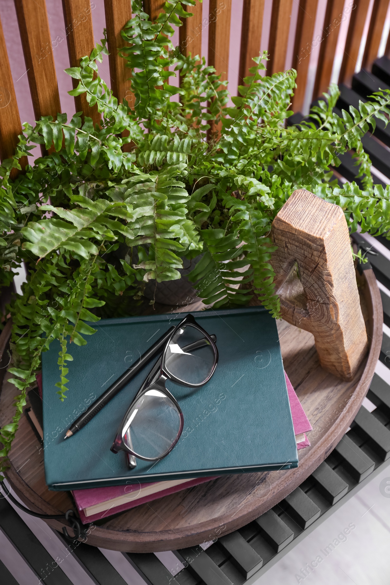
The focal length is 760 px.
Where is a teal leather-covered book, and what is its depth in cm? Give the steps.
Location: (209, 410)
Edges: (44, 420), (286, 389)
Apparent span = √((286 - 44)² + (420 - 389)²) = 244 px
True span ≈ 20.2 cm
Depth = focal length · true span / apparent span = 760 · 20.2 / 244 = 62.9 cm
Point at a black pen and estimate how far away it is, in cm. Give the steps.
Location: (119, 385)
Edges: (63, 437), (173, 329)
Apparent span = √((173 - 63)² + (437 - 329)²) = 154 px
True span ≈ 12.8 cm
Depth = focal length · true span / apparent span = 760 · 12.8 / 154 = 63.2 cm
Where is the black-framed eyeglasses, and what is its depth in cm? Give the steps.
Location: (159, 402)
Edges: (128, 465), (202, 329)
Apparent span = √((202 - 128)² + (465 - 329)²) = 155 px
True span ≈ 12.8 cm
Depth = focal length · true span / apparent span = 760 · 12.8 / 155 = 62.8 cm
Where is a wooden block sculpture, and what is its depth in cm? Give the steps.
Location: (320, 281)
Edges: (295, 191), (346, 379)
Apparent span = √((346 - 295)² + (379 - 191)²) = 195 px
True span ≈ 15.9 cm
Depth = focal length · true span / apparent span = 760 · 15.9 / 195 = 62.0 cm
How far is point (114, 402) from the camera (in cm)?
62.8
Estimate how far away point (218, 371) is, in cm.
64.6
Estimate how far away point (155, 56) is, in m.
0.66
